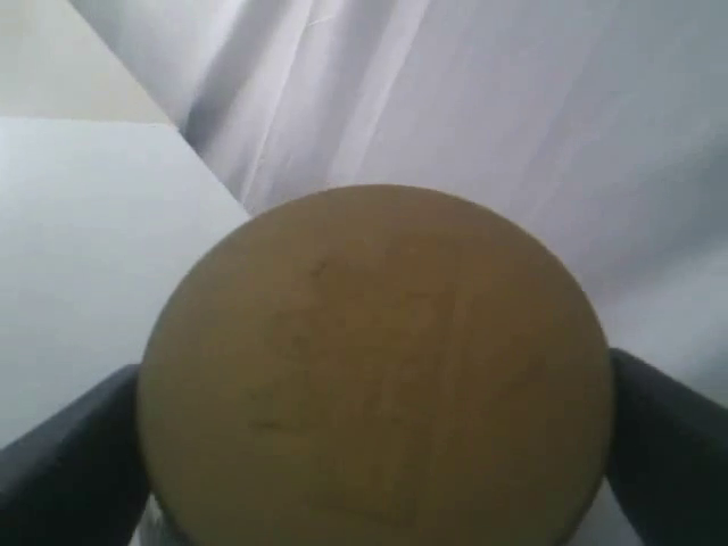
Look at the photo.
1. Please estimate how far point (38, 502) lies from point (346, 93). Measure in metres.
0.936m.
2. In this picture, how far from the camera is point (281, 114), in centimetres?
110.6cm.
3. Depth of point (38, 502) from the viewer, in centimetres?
7.9cm.
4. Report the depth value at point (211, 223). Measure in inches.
39.4in.
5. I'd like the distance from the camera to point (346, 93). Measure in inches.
38.0in.
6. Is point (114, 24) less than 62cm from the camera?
No.
